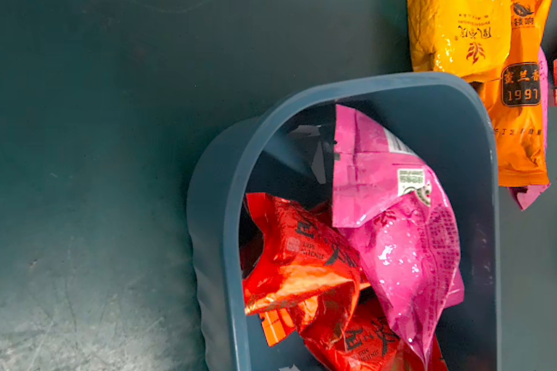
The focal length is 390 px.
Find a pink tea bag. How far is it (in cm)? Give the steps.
Pixel: (394, 217)
Edge pixels: (336, 114), (444, 307)
Size in pixels = √((444 - 336)² + (307 - 114)²) = 221 px
Real size ≈ 9.8 cm
Distance from the camera = focal length × real size / size in pixels = 390 × 9.8 / 221 = 17.3 cm
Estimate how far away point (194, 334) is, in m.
0.196
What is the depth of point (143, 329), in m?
0.183
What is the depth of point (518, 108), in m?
0.253
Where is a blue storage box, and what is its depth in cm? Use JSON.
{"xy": [425, 104], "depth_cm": 19.5}
